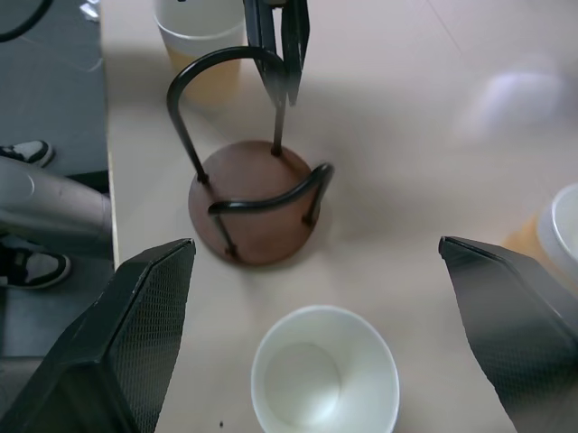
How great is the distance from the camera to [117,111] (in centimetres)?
33.4

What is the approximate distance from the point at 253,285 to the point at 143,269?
0.672 feet

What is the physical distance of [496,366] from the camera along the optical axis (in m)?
0.076

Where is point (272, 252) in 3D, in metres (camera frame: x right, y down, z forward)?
(-0.011, 0.028, 0.282)

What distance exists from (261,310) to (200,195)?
0.107 meters

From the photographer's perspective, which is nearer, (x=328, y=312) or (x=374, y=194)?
(x=328, y=312)

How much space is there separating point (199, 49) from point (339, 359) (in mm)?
252

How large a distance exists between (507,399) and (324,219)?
23.5cm

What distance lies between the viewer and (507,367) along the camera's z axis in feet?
0.239

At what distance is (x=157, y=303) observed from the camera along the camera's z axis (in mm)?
75

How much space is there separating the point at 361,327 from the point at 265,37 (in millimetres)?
172

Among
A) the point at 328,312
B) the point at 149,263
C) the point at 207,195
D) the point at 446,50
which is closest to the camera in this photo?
the point at 149,263

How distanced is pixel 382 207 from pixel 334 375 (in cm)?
14.5

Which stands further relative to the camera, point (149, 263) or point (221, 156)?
point (221, 156)

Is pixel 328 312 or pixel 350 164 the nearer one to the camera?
pixel 328 312

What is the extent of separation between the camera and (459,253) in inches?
3.65

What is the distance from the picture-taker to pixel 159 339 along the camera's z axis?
0.075m

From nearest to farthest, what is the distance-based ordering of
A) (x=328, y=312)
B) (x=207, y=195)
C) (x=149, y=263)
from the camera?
(x=149, y=263)
(x=328, y=312)
(x=207, y=195)

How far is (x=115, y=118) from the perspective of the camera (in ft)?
1.082

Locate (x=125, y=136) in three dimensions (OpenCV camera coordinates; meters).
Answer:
(-0.147, -0.073, 0.322)

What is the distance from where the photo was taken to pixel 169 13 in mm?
291

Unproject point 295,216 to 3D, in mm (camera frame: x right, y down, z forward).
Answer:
(7, 0, 296)

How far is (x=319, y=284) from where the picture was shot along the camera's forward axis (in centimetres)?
28.1
